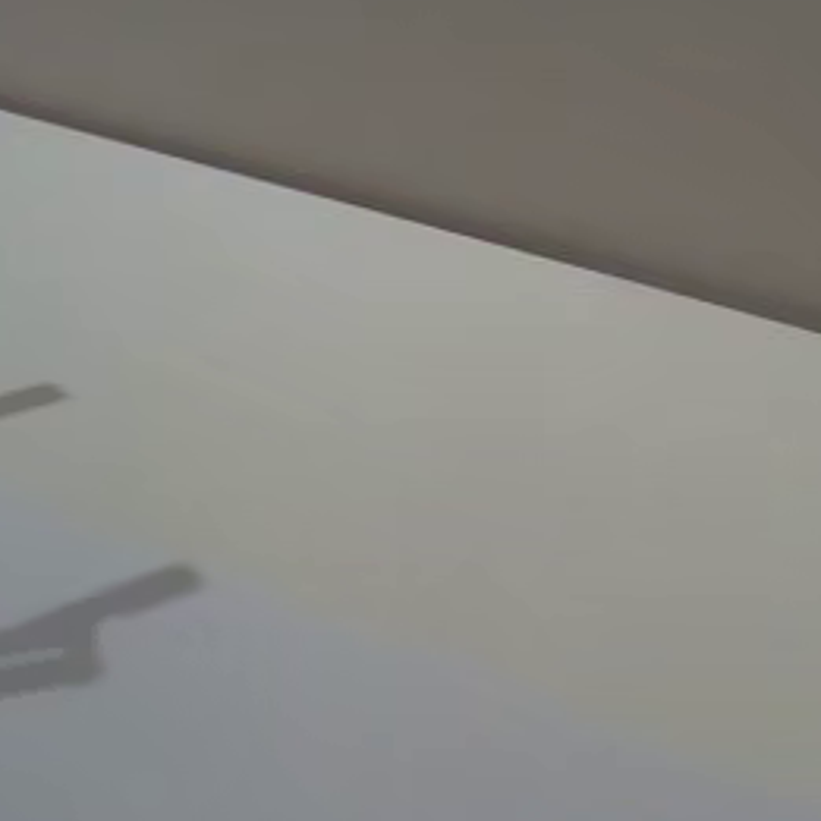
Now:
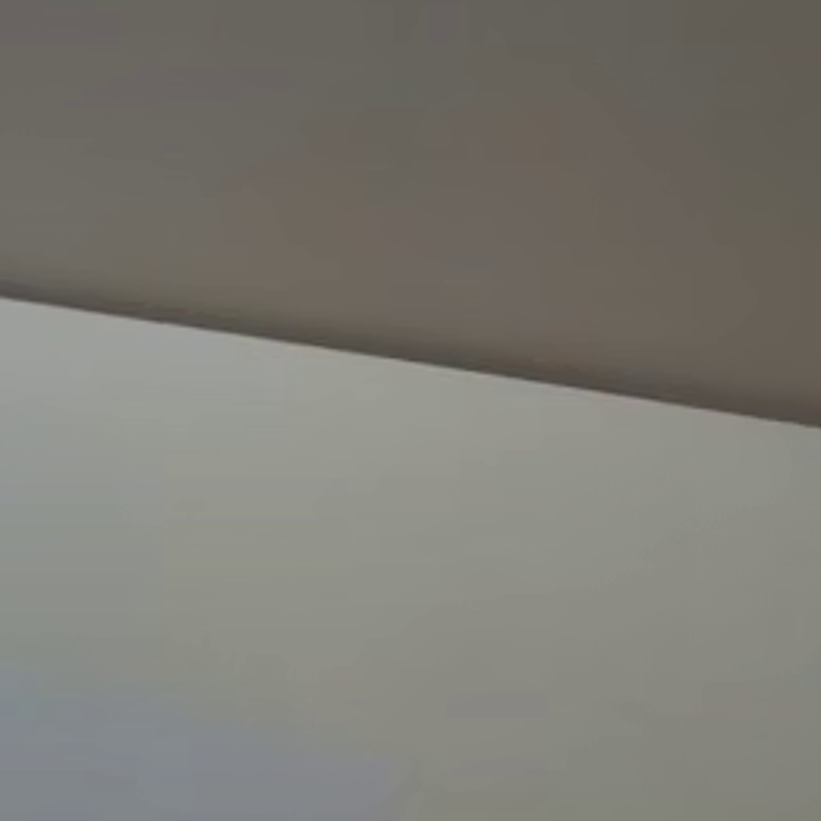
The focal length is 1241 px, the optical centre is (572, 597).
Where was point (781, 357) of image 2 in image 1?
out of view
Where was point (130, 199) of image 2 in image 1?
[632, 140]
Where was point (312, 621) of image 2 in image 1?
out of view
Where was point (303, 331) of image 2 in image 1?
[798, 312]
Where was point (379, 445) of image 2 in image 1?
out of view
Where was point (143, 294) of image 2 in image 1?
[618, 246]
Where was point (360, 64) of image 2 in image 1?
out of view
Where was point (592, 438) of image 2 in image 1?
out of view
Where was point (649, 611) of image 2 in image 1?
out of view
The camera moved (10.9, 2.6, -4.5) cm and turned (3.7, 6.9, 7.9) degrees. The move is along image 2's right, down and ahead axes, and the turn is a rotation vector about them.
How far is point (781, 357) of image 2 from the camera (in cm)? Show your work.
In image 1: out of view, so can't triangulate
Depth by eye ~ 41.6 cm
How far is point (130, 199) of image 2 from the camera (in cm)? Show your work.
In image 1: (632, 140)
Lens distortion: small
With the camera's turn undone = (632, 140) rotated by (-3.7, -6.9, -7.9) degrees = (426, 233)
Disparity in x = 426 - 130 = 296 px
Pixels from centre = 426 - 572 = -146 px
Depth = (focal length * move right - pixels from centre * move ahead) / disparity = (1241 * 10.9 - (-146) * (-4.5)) / 296 = (13526.9 - 657) / 296 = 12869.9 / 296 = 43.5 cm
